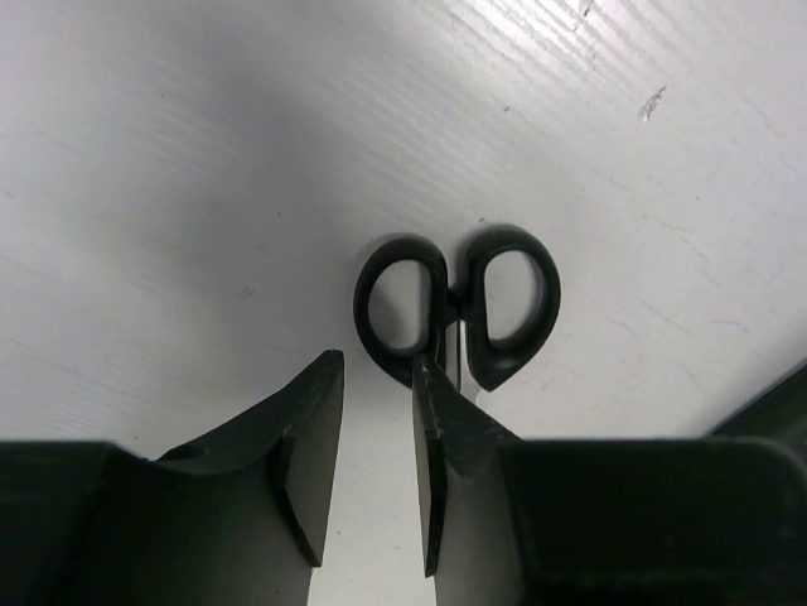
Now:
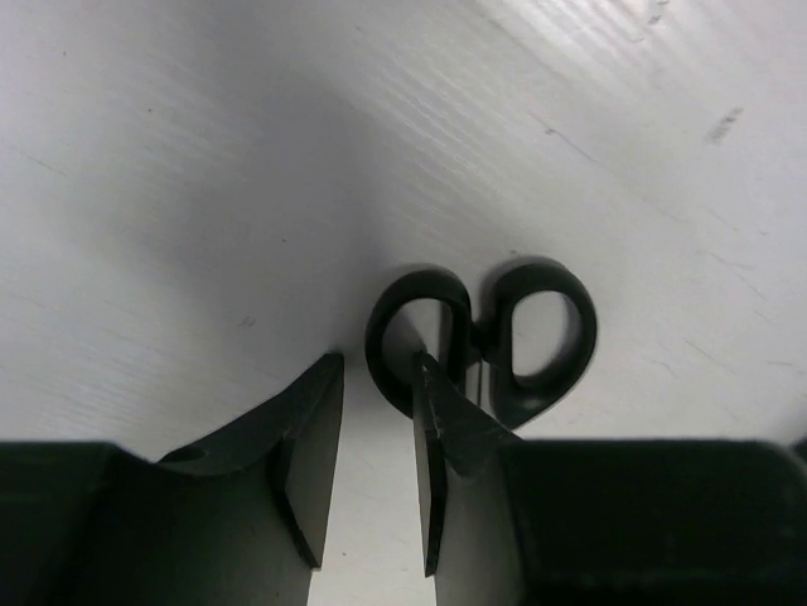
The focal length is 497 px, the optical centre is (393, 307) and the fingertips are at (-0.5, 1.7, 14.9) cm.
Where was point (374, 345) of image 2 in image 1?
[361, 310]
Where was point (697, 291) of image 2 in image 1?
[646, 253]
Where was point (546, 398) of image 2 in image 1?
[519, 358]
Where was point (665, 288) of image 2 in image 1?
[617, 251]
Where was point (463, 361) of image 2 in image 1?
[442, 321]
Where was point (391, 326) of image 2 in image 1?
[376, 289]
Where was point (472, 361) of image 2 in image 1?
[450, 321]
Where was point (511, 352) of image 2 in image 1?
[485, 317]
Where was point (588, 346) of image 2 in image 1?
[553, 309]
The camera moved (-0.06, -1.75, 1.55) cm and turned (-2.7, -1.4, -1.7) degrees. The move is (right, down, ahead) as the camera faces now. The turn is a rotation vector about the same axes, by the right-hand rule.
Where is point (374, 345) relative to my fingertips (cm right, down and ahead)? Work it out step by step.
In image 1: (361, 310)
Lens distortion: small
With the camera's turn undone = (361, 310) rotated by (2.7, 1.4, 1.7) degrees = (373, 286)
Disparity in y = 286 - 345 = -59 px
Pixels from centre = 286 - 307 = -21 px
Depth = (focal length * move down - pixels from centre * move ahead) / disparity = (497 * (-1.75) - (-21) * 1.55) / (-59) = (-869.75 - (-32.55)) / (-59) = -837.2 / (-59) = 14.2 cm
Right of the camera = (x - centre x) * depth / focal length = (374 - 393) * 14.2 / 497 = -0.5 cm
Down from the camera = (y - centre y) * depth / focal length = (345 - 307) * 14.2 / 497 = 1.1 cm
From the fingertips = (right, down, depth) - fingertips = (-0.5, 1.1, 14.2) - (-0.5, 1.7, 14.9) = (0.0, -0.6, -0.7) cm
Would closing now pinch that exact spot? yes
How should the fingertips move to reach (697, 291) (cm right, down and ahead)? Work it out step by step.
In image 1: (646, 253)
Lens distortion: small
With the camera's turn undone = (646, 253) rotated by (2.7, 1.4, 1.7) degrees = (665, 236)
Disparity in y = 236 - 291 = -55 px
Pixels from centre = 236 - 307 = -71 px
Depth = (focal length * move down - pixels from centre * move ahead) / disparity = (497 * (-1.75) - (-71) * 1.55) / (-55) = (-869.75 - (-110.05)) / (-55) = -759.7 / (-55) = 13.8 cm
Right of the camera = (x - centre x) * depth / focal length = (697 - 393) * 13.8 / 497 = 8.4 cm
Down from the camera = (y - centre y) * depth / focal length = (291 - 307) * 13.8 / 497 = -0.4 cm
From the fingertips = (right, down, depth) - fingertips = (8.4, -0.4, 13.8) - (-0.5, 1.7, 14.9) = (8.9, -2.1, -1.1) cm
Would closing now pinch that exact spot? no
